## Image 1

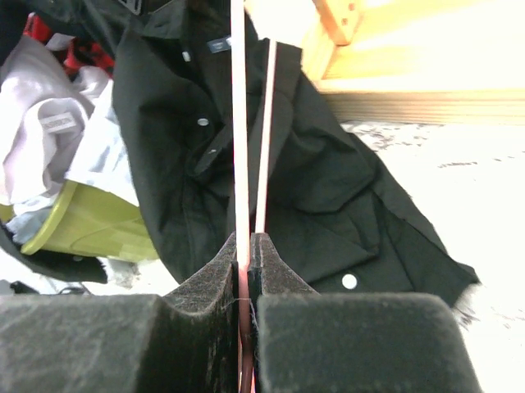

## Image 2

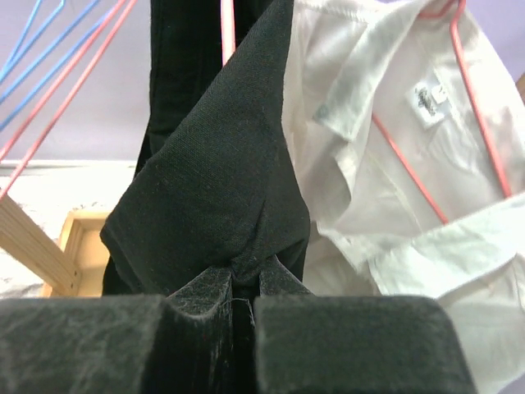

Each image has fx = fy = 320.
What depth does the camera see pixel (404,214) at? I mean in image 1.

0.261 metres

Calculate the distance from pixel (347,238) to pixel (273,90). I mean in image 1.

0.135 metres

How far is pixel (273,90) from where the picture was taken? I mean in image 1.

0.237 metres

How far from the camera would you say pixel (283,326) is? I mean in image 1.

0.032 metres

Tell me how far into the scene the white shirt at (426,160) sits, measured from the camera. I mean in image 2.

0.258 metres

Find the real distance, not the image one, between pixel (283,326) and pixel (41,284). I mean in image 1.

0.571 metres

